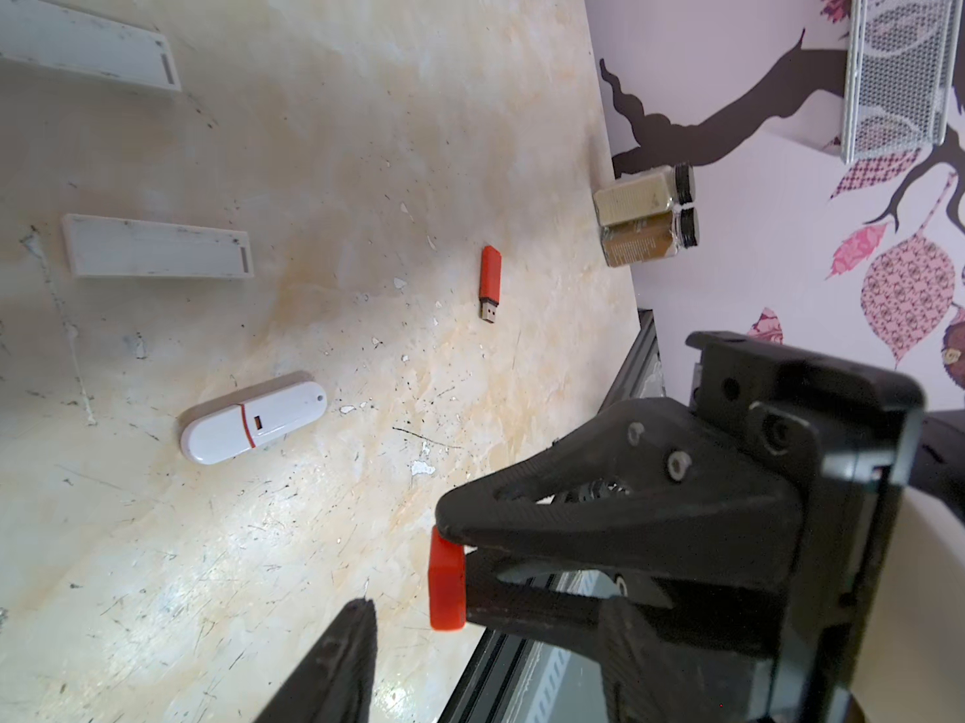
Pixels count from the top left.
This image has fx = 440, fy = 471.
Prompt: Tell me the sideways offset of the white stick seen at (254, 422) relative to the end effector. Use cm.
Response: Approximately 9.2 centimetres to the left.

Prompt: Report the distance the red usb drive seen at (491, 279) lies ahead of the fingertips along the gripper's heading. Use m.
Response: 0.262 metres from the fingertips.

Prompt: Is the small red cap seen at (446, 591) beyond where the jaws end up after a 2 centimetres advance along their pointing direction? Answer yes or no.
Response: No

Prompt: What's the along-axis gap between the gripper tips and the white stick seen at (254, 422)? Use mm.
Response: Around 88 millimetres forward.

